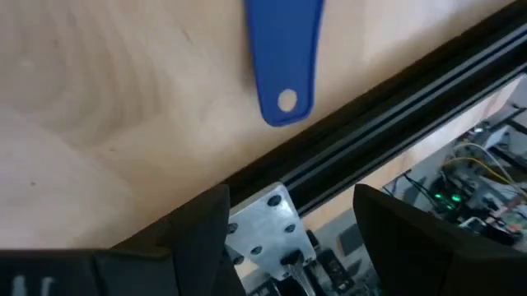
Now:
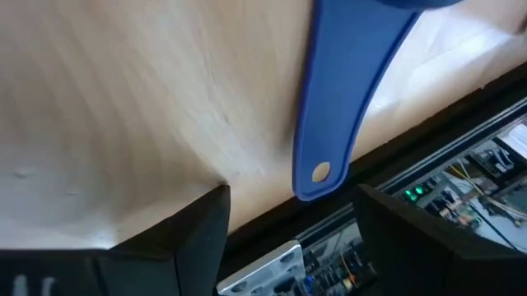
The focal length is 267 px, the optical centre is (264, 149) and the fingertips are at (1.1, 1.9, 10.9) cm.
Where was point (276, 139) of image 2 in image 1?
[238, 67]
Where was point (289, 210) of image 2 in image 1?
[275, 154]
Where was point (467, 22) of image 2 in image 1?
out of view
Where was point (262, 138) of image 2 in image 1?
[225, 62]
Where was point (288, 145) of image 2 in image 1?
[251, 76]
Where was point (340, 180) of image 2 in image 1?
[310, 109]
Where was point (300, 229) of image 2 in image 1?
[285, 171]
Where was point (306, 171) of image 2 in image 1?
[270, 97]
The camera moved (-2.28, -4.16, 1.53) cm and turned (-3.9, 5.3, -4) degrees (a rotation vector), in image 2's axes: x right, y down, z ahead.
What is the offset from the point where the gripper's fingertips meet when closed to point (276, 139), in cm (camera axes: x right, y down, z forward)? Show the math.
Same point in image 1: (238, 67)
Lens distortion: small
With the camera's turn undone = (238, 67) rotated by (3.9, -5.3, 4) degrees = (219, 43)
Shift in y = 43 - 139 = -96 px
Pixels from centre = 43 - 149 = -106 px
Depth = (focal length * move down - pixels from centre * move ahead) / shift = (267 * (-4.16) - (-106) * 1.53) / (-96) = (-1110.72 - (-162.18)) / (-96) = -948.54 / (-96) = 9.9 cm
Right of the camera = (x - centre x) * depth / focal length = (276 - 264) * 9.9 / 267 = 0.4 cm
Down from the camera = (y - centre y) * depth / focal length = (139 - 149) * 9.9 / 267 = -0.4 cm
From the fingertips = (right, down, depth) - fingertips = (0.4, -0.4, 9.9) - (1.1, 1.9, 10.9) = (-0.7, -2.3, -1.0) cm
Between the fingers? no
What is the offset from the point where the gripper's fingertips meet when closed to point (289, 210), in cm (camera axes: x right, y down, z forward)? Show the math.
Same point in image 1: (275, 154)
Lens distortion: small
With the camera's turn undone = (275, 154) rotated by (3.9, -5.3, 4) degrees = (251, 136)
Shift in y = 136 - 210 = -74 px
Pixels from centre = 136 - 149 = -13 px
Depth = (focal length * move down - pixels from centre * move ahead) / shift = (267 * (-4.16) - (-13) * 1.53) / (-74) = (-1110.72 - (-19.89)) / (-74) = -1090.83 / (-74) = 14.7 cm
Right of the camera = (x - centre x) * depth / focal length = (289 - 264) * 14.7 / 267 = 1.4 cm
Down from the camera = (y - centre y) * depth / focal length = (210 - 149) * 14.7 / 267 = 3.4 cm
From the fingertips = (right, down, depth) - fingertips = (1.4, 3.4, 14.7) - (1.1, 1.9, 10.9) = (0.3, 1.5, 3.8) cm
Between the fingers? no
